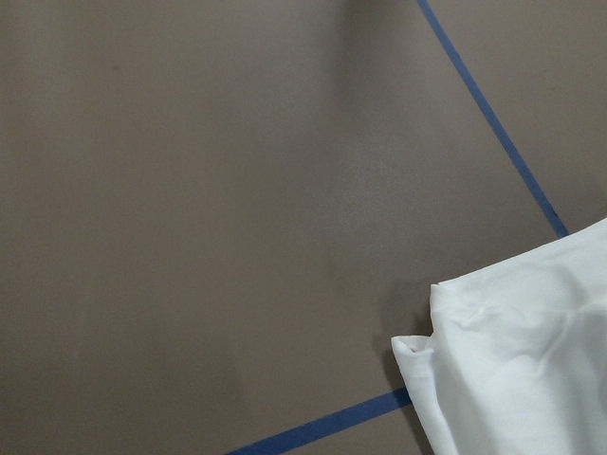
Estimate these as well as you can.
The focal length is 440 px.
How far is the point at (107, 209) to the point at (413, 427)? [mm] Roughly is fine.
Roughly 233 millimeters
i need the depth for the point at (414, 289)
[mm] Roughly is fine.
Roughly 291 millimeters
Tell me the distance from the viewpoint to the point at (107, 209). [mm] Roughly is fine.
Roughly 288 millimeters
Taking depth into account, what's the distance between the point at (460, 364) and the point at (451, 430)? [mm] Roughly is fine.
Roughly 39 millimeters
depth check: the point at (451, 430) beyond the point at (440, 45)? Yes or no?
No
